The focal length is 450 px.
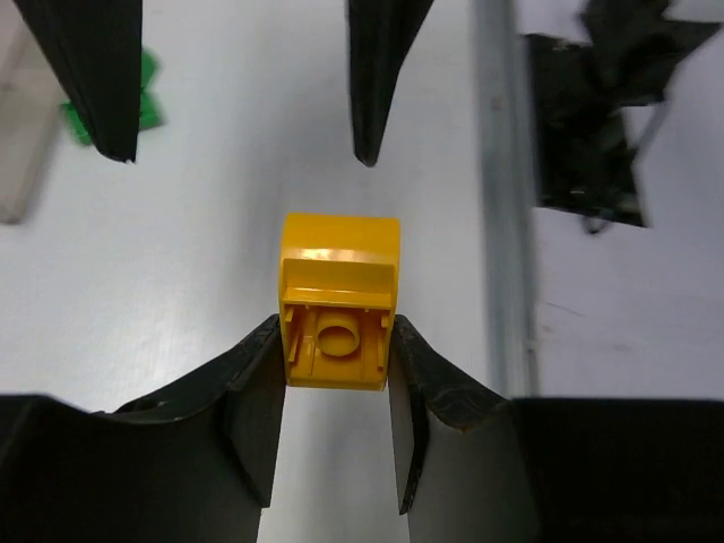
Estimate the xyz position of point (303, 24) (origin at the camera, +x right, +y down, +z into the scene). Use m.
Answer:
(-0.047, -0.237, 0.416)

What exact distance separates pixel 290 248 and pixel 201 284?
0.223 meters

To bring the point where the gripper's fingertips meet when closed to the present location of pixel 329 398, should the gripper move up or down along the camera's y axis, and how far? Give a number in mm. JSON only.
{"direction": "down", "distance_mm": 71}

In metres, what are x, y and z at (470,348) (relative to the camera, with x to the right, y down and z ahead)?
(0.092, 0.058, 0.349)

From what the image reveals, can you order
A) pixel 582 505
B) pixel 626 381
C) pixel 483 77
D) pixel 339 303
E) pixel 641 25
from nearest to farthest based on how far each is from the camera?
pixel 582 505 < pixel 339 303 < pixel 641 25 < pixel 626 381 < pixel 483 77

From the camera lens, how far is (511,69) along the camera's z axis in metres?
0.448

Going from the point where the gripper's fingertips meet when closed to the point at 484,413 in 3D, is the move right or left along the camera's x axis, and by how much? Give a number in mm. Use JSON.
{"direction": "right", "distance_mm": 26}

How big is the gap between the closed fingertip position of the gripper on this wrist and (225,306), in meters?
0.192

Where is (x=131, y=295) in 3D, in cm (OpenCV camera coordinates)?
(-15.5, 1.4, 30.9)

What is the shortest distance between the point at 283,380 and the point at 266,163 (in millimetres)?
268

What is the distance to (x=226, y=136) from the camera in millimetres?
362

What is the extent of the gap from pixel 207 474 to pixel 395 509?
274 millimetres

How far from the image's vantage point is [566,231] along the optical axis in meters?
0.401

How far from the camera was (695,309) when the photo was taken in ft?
1.324

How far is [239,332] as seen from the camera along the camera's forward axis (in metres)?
0.316

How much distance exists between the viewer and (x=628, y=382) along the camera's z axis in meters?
0.365

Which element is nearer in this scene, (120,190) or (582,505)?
(582,505)

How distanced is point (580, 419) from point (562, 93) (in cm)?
45.5

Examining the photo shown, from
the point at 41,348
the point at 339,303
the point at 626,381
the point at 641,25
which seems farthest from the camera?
the point at 626,381

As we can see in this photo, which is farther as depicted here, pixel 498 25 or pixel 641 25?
pixel 498 25

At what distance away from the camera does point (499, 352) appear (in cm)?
35.3

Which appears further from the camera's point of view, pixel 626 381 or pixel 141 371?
pixel 626 381

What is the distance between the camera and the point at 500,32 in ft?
1.533

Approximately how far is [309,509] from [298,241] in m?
0.236

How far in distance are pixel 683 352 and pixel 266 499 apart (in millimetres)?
419

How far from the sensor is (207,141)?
357 millimetres

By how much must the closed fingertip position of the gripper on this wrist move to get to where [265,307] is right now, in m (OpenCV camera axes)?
(-0.059, 0.006, 0.177)
